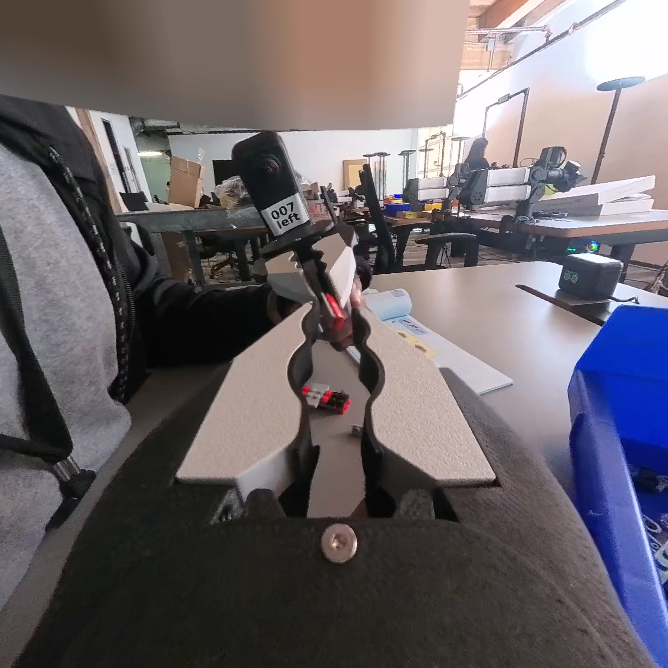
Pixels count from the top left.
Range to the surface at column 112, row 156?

197.5 in, roughly.

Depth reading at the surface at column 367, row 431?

Roughly 2.9 in.

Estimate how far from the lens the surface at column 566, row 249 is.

I'd say 45.8 in.

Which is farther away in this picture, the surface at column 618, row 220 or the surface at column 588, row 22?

The surface at column 588, row 22 sits farther back.

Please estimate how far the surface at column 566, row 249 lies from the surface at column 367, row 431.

I get 57.4 in.

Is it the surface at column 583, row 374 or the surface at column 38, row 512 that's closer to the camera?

Should be the surface at column 38, row 512.

